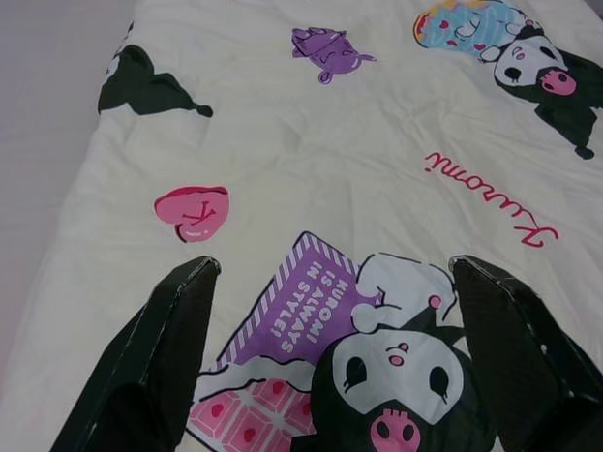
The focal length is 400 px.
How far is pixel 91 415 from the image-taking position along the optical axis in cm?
6.1

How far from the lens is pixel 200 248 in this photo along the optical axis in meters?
0.349

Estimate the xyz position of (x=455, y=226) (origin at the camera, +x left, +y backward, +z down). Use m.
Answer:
(-0.146, -0.372, 0.000)

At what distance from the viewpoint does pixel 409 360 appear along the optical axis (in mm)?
304

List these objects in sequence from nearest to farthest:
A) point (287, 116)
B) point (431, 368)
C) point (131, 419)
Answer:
point (131, 419) < point (431, 368) < point (287, 116)

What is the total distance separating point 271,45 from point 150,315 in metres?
0.513

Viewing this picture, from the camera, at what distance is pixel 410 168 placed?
409 millimetres

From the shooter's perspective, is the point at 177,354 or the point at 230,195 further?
the point at 230,195

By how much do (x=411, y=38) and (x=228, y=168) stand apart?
0.321 meters

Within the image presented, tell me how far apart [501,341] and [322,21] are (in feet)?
1.855

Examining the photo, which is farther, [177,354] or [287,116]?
[287,116]

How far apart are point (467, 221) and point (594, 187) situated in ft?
0.476

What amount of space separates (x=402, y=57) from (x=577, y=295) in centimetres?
34.5

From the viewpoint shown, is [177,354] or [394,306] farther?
[394,306]

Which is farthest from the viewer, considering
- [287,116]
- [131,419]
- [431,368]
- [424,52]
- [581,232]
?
[424,52]

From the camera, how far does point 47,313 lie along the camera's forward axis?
12.42 inches

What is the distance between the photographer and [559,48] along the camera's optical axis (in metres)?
0.510

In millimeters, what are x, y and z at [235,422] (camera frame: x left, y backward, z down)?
(46, -278, 139)

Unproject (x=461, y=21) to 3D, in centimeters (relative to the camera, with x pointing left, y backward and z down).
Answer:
(-21.9, -53.8, -28.0)

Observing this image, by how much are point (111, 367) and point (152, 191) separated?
33.9cm

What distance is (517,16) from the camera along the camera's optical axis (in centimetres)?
53.6

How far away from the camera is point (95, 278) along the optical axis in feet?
1.086

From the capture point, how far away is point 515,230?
14.59 inches
